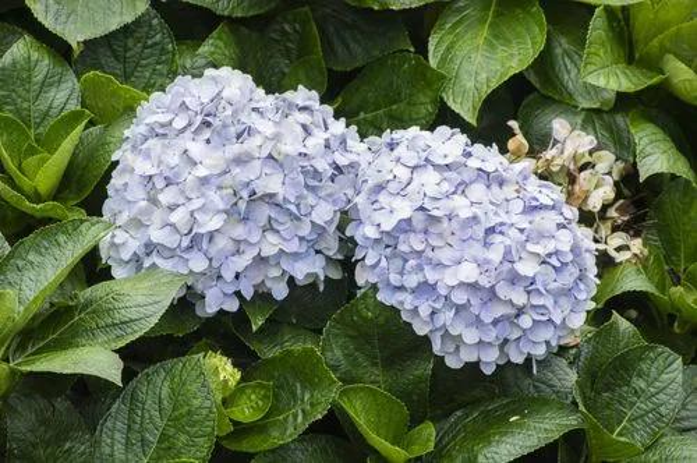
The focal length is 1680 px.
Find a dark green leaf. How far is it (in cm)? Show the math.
Location: (379, 352)
Edges: (335, 314), (427, 392)
Span in the image = √((427 - 335)² + (392 - 314)²) = 121 px
Real span ≈ 8.7 cm
Depth = focal length · real span / span in the image = 1680 · 8.7 / 121 = 120.8 cm
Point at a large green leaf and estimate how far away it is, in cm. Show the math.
Location: (103, 315)
Edges: (11, 353), (184, 282)
Span in the image = √((184 - 11)² + (353 - 282)²) = 187 px
Real span ≈ 12.8 cm
Depth = focal length · real span / span in the image = 1680 · 12.8 / 187 = 115.0 cm
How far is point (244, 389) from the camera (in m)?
1.187
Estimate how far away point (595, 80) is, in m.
1.401
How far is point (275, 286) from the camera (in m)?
1.204
